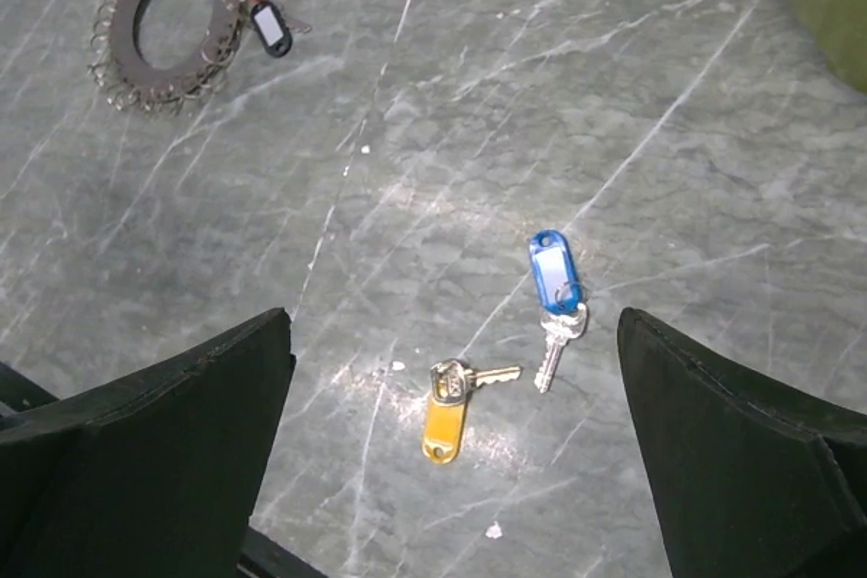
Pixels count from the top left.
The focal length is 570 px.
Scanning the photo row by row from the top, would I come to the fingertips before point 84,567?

Yes.

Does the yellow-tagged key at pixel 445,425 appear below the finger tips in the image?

Yes.

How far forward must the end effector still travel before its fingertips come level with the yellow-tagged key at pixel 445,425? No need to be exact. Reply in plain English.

The forward distance from the fingertips along the tool axis to the yellow-tagged key at pixel 445,425 is 5 cm.

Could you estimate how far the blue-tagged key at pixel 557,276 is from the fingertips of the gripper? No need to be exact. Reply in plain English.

The Euclidean distance from the gripper fingertips to the blue-tagged key at pixel 557,276 is 17 cm.

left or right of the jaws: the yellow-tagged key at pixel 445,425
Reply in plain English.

For alignment with the yellow-tagged key at pixel 445,425, the direction of travel is left.

